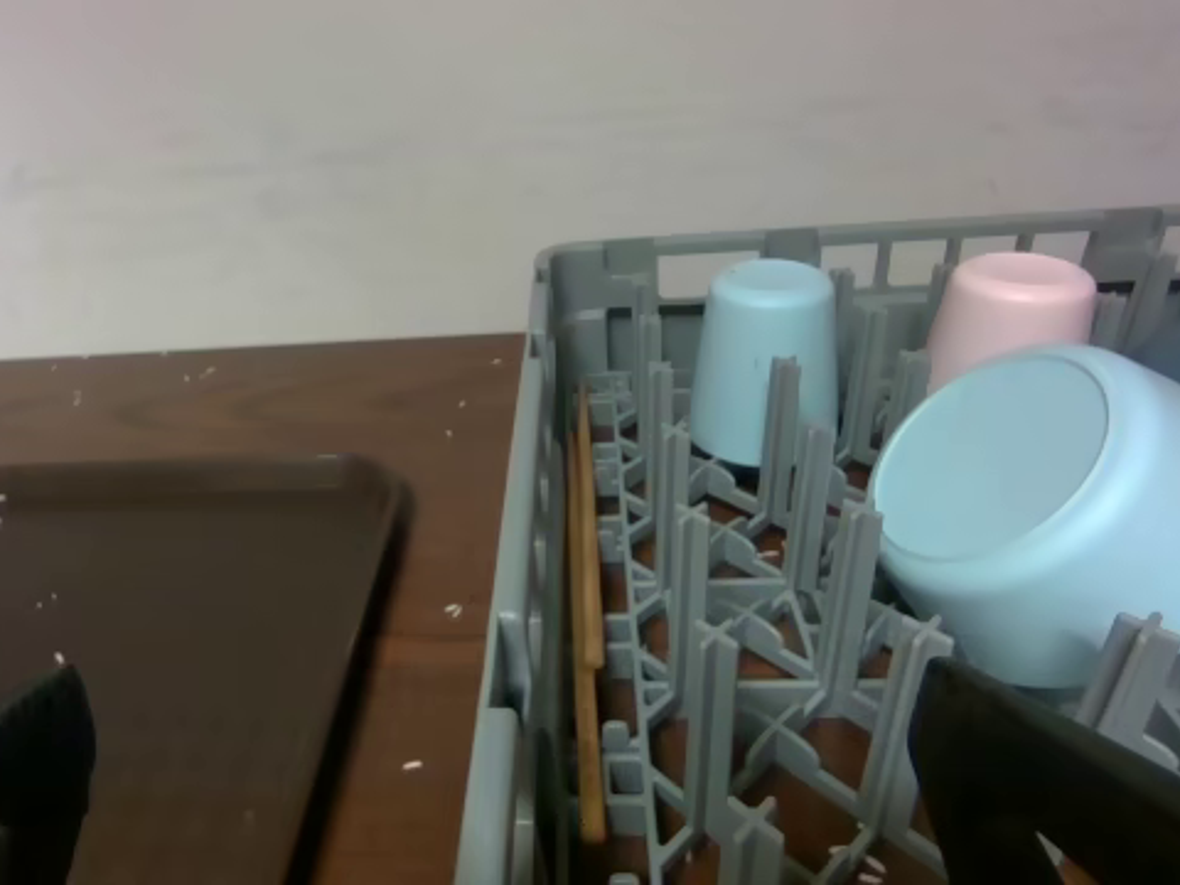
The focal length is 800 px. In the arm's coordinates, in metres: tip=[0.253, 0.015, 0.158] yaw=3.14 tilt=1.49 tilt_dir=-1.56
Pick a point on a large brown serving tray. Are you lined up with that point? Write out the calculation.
Large brown serving tray: pixel (97, 615)
Going straight down, the gripper lands: below the image
Offset right in the image ~ -0.211 m
Offset up in the image ~ 0.218 m
Image right, in the arm's axes = (cos(yaw), sin(yaw)) = (cos(3.14), sin(3.14)) = (-1.000, 0.002)
Image up, in the arm's axes = (-sin(yaw), cos(yaw)) = (-0.002, -1.000)
Move = offset right * image right + offset up * image up = -0.211 * (-1.000, 0.002) + 0.218 * (-0.002, -1.000) = (0.211, -0.218) m
New position = tip + move = (0.253, 0.015) + (0.211, -0.218) = (0.464, -0.203) m
Length of the move = sqrt(0.211**2 + (-0.218)**2) = 0.303 m
Lined up (within 0.02 m)? 0.303 >= 0.02, so no
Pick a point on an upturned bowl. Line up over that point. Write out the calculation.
Upturned bowl: pixel (1070, 519)
Going straight down, the gripper lands: below the image
Offset right in the image ~ 0.152 m
Offset up in the image ~ 0.119 m
Image right, in the arm's axes = (cos(yaw), sin(yaw)) = (cos(3.14), sin(3.14)) = (-1.000, 0.002)
Image up, in the arm's axes = (-sin(yaw), cos(yaw)) = (-0.002, -1.000)
Move = offset right * image right + offset up * image up = 0.152 * (-1.000, 0.002) + 0.119 * (-0.002, -1.000) = (-0.152, -0.119) m
New position = tip + move = (0.253, 0.015) + (-0.152, -0.119) = (0.101, -0.104) m
Length of the move = sqrt((-0.152)**2 + (-0.119)**2) = 0.193 m
Lined up to begin with (within 0.02 m)? 0.193 >= 0.02, so no
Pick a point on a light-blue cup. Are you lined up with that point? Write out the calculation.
Light-blue cup: pixel (765, 357)
Going straight down, the gripper lands: below the image
Offset right in the image ~ 0.108 m
Offset up in the image ~ 0.270 m
Image right, in the arm's axes = (cos(yaw), sin(yaw)) = (cos(3.14), sin(3.14)) = (-1.000, 0.002)
Image up, in the arm's axes = (-sin(yaw), cos(yaw)) = (-0.002, -1.000)
Move = offset right * image right + offset up * image up = 0.108 * (-1.000, 0.002) + 0.270 * (-0.002, -1.000) = (-0.109, -0.270) m
New position = tip + move = (0.253, 0.015) + (-0.109, -0.270) = (0.144, -0.255) m
Length of the move = sqrt((-0.109)**2 + (-0.270)**2) = 0.291 m
Lined up (within 0.02 m)? 0.291 >= 0.02, so no
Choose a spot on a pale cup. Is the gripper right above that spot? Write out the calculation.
Pale cup: pixel (1014, 308)
Going straight down, the gripper lands: below the image
Offset right in the image ~ 0.206 m
Offset up in the image ~ 0.252 m
Image right, in the arm's axes = (cos(yaw), sin(yaw)) = (cos(3.14), sin(3.14)) = (-1.000, 0.002)
Image up, in the arm's axes = (-sin(yaw), cos(yaw)) = (-0.002, -1.000)
Move = offset right * image right + offset up * image up = 0.206 * (-1.000, 0.002) + 0.252 * (-0.002, -1.000) = (-0.207, -0.252) m
New position = tip + move = (0.253, 0.015) + (-0.207, -0.252) = (0.046, -0.237) m
Length of the move = sqrt((-0.207)**2 + (-0.252)**2) = 0.326 m
Lined up (within 0.02 m)? 0.326 >= 0.02, so no
